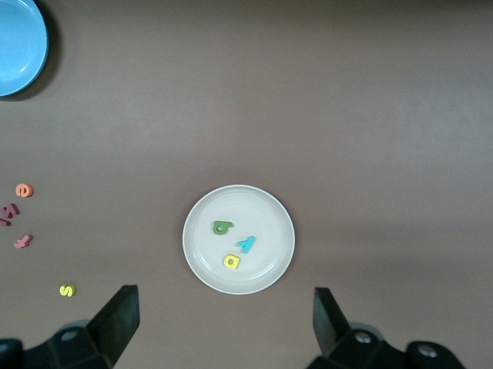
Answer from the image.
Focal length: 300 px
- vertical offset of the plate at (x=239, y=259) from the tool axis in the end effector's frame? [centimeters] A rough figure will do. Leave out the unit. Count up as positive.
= -12
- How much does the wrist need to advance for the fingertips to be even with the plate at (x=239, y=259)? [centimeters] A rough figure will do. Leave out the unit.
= 37
